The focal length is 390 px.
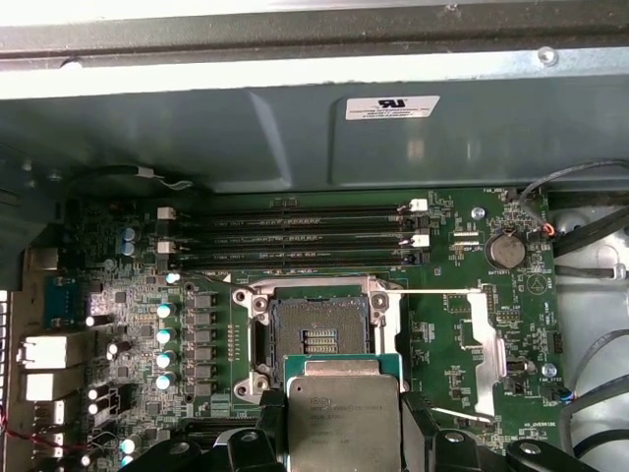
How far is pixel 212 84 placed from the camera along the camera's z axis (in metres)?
0.094

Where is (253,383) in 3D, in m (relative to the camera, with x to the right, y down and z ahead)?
(-0.036, 0.083, 0.227)

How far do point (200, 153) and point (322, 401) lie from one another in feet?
0.389

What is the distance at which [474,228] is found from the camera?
0.237 meters

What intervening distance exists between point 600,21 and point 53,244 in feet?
0.863

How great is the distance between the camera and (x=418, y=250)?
0.228 m

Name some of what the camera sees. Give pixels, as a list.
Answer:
- cpu cover [486,344]

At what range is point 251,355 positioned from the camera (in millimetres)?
226

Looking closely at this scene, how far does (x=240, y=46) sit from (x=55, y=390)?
212 mm

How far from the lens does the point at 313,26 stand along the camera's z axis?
3.66 inches

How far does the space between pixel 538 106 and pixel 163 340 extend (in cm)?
21.7

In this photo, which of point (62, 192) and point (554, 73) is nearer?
point (554, 73)

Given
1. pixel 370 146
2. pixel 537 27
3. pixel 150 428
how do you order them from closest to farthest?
pixel 537 27 → pixel 370 146 → pixel 150 428

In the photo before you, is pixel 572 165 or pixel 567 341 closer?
pixel 572 165

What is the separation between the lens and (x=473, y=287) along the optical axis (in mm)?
235

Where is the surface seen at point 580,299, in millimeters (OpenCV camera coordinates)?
(169, 37, 244)

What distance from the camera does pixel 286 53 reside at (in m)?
0.094

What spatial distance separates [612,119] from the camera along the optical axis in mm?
144
